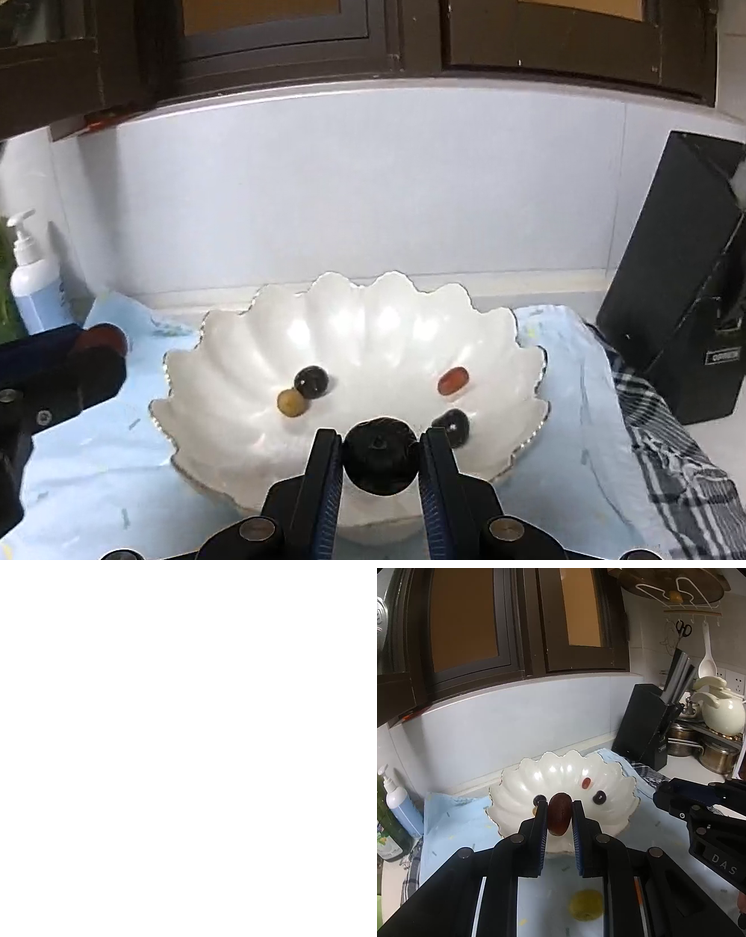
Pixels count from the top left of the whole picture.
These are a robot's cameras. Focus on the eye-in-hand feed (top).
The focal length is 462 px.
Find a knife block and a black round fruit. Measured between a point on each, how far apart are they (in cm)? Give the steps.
Knife block: at (701, 280), depth ≈ 27.1 cm
Black round fruit: at (379, 454), depth ≈ 11.5 cm
Difference in the image plane ≈ 23.8 cm
Depth difference = 27.1 − 11.5 = 15.6 cm
Distance = √(difference in the image plane² + depth difference²) = √(23.8² + 15.6²) = 28.5 cm
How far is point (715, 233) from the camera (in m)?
0.25
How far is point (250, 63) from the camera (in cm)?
46.6
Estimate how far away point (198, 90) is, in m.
0.45
